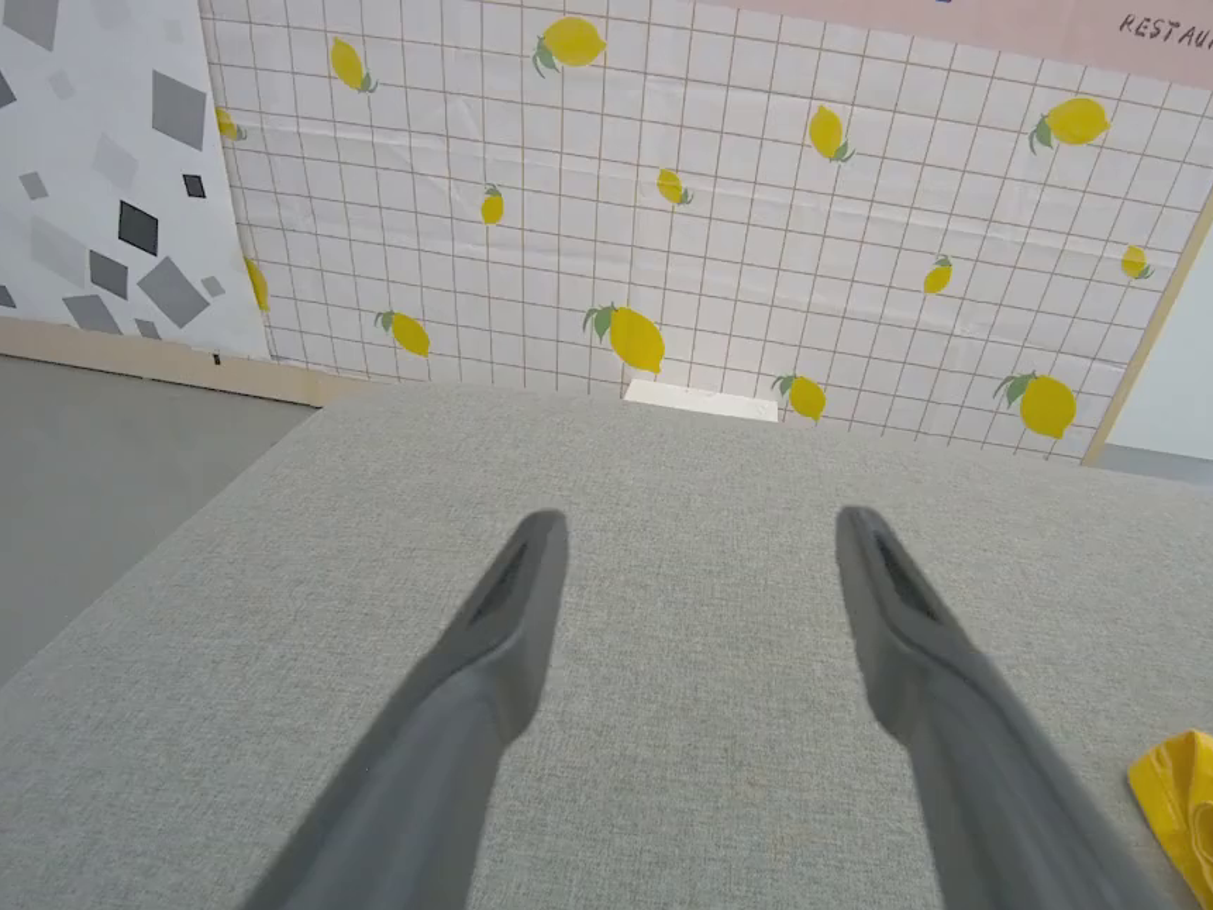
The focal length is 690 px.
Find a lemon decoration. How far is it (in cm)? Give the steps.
Pixel: (616, 321)
Edge pixels: (597, 307), (661, 361)
Apparent size = sqrt((661 - 597)**2 + (361 - 307)**2) = 84 px
Real size ~ 11.8 cm
Distance from the camera = focal length * real size / apparent size = 690 * 11.8 / 84 = 96.9 cm
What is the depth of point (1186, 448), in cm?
115.9
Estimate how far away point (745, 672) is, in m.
0.28
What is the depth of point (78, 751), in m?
0.24
